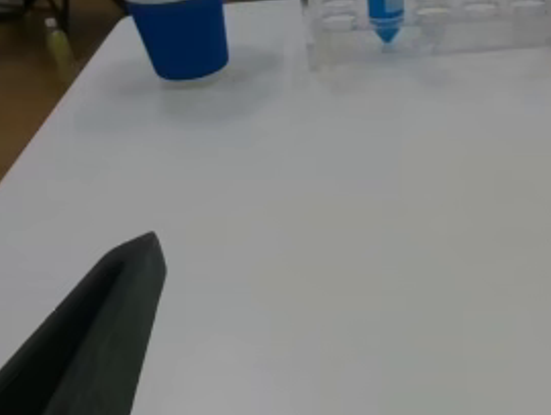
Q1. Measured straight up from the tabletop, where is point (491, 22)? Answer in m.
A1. 0.016m

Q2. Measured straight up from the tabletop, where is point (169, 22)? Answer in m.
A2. 0.052m

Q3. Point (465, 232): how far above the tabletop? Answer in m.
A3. 0.000m

